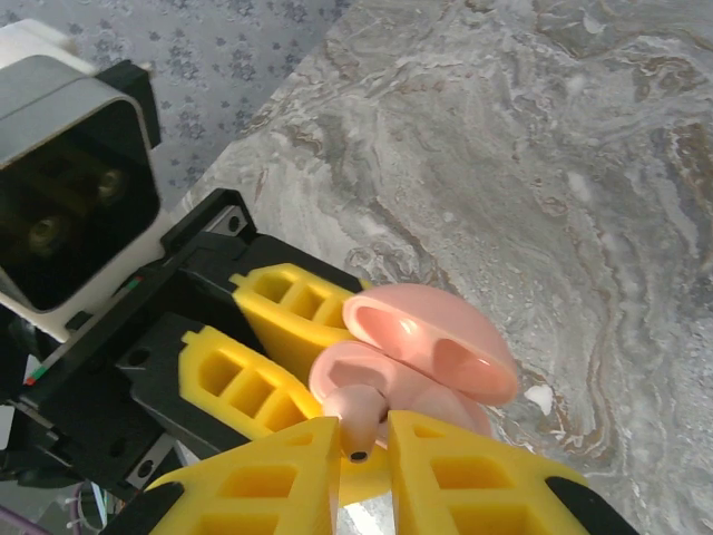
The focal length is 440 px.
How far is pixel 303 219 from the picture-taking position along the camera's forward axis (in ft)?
1.651

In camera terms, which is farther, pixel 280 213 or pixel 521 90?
pixel 280 213

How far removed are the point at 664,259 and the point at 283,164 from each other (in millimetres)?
419

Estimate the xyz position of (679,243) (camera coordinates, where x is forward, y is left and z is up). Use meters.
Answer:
(0.317, -0.236, 0.018)

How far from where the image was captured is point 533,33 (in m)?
0.451

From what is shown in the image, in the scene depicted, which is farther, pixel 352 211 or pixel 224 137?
pixel 224 137

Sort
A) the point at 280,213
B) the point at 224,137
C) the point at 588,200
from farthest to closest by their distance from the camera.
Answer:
the point at 224,137 → the point at 280,213 → the point at 588,200

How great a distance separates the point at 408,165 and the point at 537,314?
208 millimetres

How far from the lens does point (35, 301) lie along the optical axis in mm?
96

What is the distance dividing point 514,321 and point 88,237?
31.8cm

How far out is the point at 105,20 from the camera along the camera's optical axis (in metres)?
0.508

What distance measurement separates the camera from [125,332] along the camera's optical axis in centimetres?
12.1

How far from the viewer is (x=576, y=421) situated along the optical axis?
30.5cm

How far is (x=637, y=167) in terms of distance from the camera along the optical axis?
35.1 cm

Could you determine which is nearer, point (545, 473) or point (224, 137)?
point (545, 473)

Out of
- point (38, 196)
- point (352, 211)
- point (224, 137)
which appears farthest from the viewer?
point (224, 137)

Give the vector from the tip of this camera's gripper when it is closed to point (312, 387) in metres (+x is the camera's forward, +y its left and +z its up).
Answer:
(0.019, 0.013, 0.005)

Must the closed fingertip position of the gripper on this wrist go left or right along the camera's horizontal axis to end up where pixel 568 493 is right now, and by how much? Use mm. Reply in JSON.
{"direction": "right", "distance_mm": 28}

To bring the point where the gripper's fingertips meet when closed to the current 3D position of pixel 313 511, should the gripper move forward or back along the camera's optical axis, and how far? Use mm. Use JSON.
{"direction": "back", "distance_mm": 36}

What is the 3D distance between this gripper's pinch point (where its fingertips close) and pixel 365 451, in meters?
0.006

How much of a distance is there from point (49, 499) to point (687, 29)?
84.0 cm

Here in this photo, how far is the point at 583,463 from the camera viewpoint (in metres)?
0.294

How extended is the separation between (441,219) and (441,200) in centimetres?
2.1

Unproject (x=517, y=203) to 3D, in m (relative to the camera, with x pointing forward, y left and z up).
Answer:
(0.388, -0.143, 0.058)

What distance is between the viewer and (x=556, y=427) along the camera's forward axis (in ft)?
1.016

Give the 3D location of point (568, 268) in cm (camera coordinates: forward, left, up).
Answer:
(34.7, -16.9, 0.0)

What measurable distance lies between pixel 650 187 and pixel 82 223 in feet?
1.262
